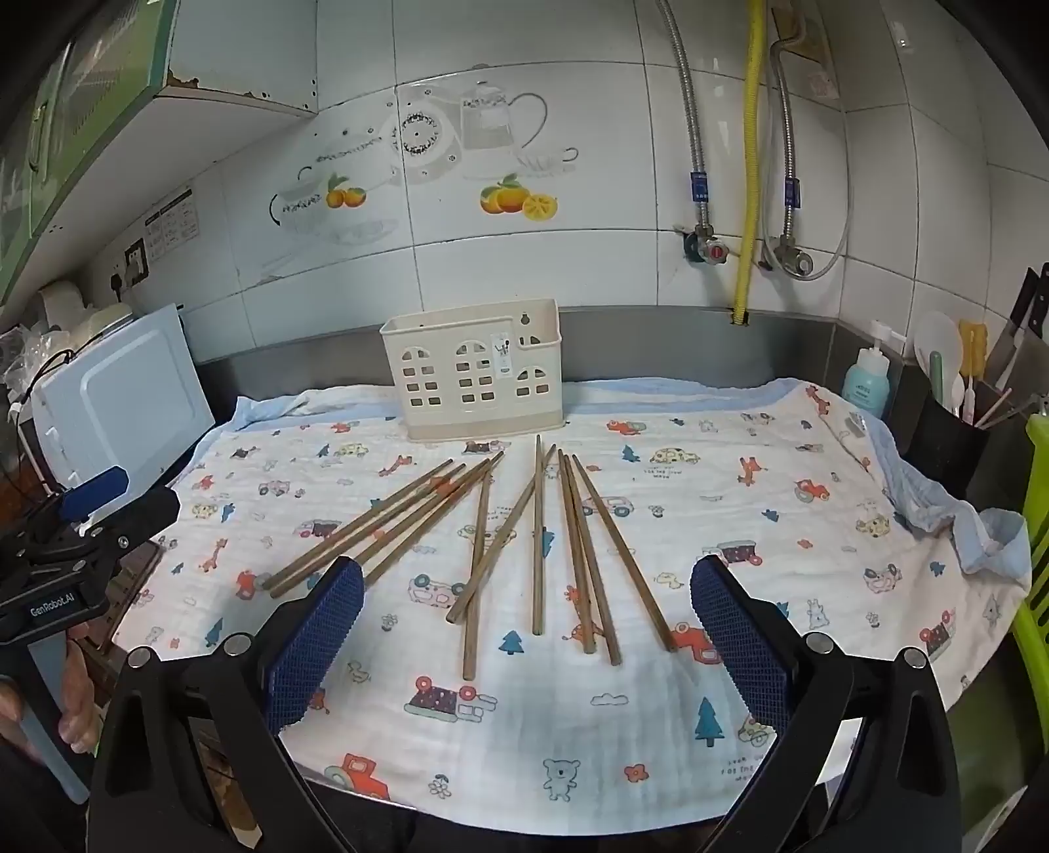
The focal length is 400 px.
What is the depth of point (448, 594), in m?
0.290
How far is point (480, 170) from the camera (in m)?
0.435
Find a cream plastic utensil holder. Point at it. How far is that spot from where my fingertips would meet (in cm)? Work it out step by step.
Where the fingertips would meet: pixel (526, 557), depth ≈ 12.9 cm
Cream plastic utensil holder: pixel (478, 371), depth ≈ 43.0 cm
Forward = object depth − fingertip depth = 43.0 − 12.9 = 30.1 cm
Right of the fingertips ≈ -4.9 cm
Down from the fingertips ≈ -11.7 cm
Distance = √(forward² + right² + down²) = √(30.1² + (-4.9)² + (-11.7)²) = 32.7 cm
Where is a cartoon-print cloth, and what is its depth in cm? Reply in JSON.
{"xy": [558, 741], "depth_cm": 18.7}
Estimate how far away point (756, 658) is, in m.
0.067
